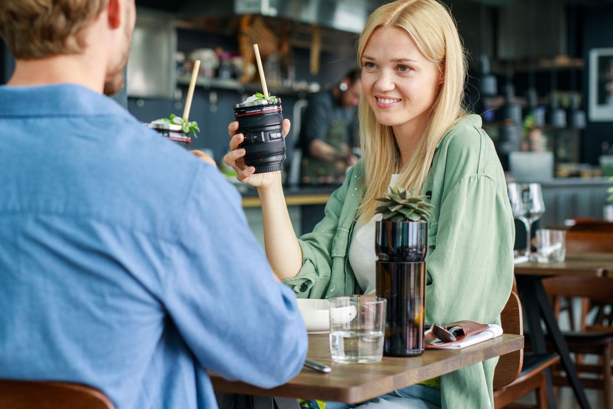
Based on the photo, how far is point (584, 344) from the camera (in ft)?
12.3

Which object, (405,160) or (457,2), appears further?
(457,2)

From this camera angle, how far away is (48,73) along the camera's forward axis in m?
1.23

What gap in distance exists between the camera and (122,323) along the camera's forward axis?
3.65 feet

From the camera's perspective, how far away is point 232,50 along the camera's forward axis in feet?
34.3

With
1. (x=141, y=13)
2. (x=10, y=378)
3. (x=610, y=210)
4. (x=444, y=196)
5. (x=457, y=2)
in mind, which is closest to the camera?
(x=10, y=378)

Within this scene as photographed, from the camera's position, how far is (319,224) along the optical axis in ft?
7.93

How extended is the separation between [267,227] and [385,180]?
319 mm

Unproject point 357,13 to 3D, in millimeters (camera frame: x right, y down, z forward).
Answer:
(514, -1944, 10164)

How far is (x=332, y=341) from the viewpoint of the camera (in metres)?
1.58

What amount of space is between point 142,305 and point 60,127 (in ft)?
0.75

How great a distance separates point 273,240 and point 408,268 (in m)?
0.57

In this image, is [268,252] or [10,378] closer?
[10,378]

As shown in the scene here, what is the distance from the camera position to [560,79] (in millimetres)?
14043

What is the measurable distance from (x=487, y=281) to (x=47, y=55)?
3.50 ft

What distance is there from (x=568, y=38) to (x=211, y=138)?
5920mm

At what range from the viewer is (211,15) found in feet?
30.0

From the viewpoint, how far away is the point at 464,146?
206 centimetres

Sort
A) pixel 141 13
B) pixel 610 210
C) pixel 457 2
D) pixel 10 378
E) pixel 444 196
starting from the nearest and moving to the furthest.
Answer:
pixel 10 378 < pixel 444 196 < pixel 610 210 < pixel 141 13 < pixel 457 2

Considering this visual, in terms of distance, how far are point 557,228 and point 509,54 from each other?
362 inches

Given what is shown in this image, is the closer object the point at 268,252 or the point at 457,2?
the point at 268,252

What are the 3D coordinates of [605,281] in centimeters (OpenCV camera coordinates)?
(117, 30, 399)

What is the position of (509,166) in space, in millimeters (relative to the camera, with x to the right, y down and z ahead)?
(1836, -348, 9193)
